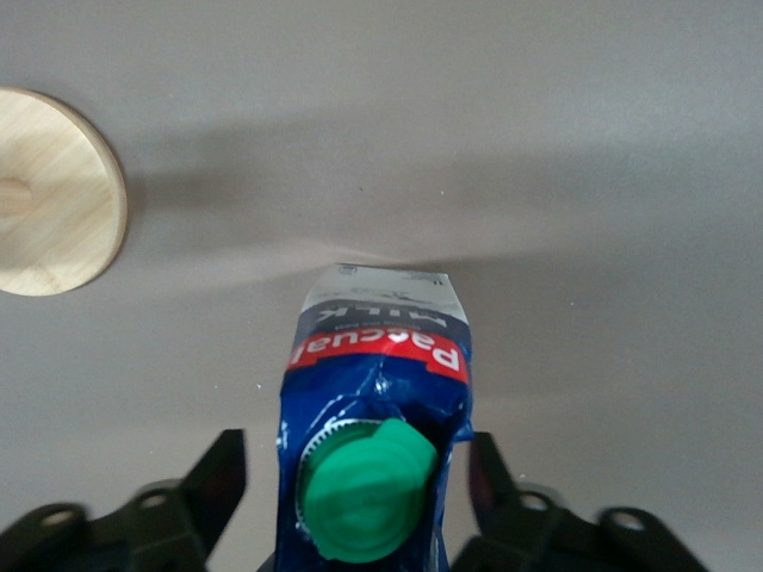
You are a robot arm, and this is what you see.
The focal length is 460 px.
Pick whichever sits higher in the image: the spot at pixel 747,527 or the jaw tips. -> the jaw tips
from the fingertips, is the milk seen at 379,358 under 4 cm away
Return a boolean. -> false
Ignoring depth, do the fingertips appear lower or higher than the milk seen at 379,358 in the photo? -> lower
